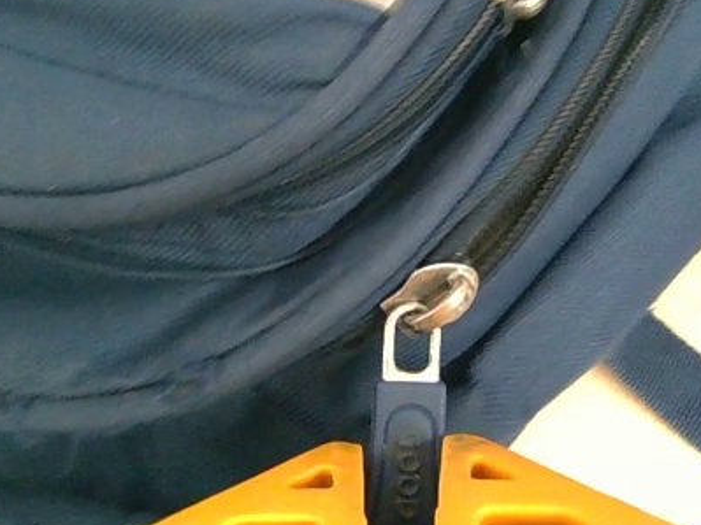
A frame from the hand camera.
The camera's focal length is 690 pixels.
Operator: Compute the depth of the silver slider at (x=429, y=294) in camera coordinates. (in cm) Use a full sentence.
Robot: From the lens, the silver slider at (x=429, y=294) is about 10.2 centimetres away.
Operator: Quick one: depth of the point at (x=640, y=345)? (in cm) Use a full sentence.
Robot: Measured from the camera, the point at (x=640, y=345) is 19.5 centimetres away.
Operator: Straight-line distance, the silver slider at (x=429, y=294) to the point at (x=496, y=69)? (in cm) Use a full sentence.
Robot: Measured in 3D, the distance from the silver slider at (x=429, y=294) to the point at (x=496, y=69) is 3.7 centimetres.
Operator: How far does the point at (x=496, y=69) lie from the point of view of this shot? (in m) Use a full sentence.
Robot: The distance from the camera to the point at (x=496, y=69) is 0.106 metres.
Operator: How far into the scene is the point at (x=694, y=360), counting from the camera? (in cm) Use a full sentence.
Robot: The range from the camera to the point at (x=694, y=360) is 19.3 centimetres.
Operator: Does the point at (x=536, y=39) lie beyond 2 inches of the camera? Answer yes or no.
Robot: yes
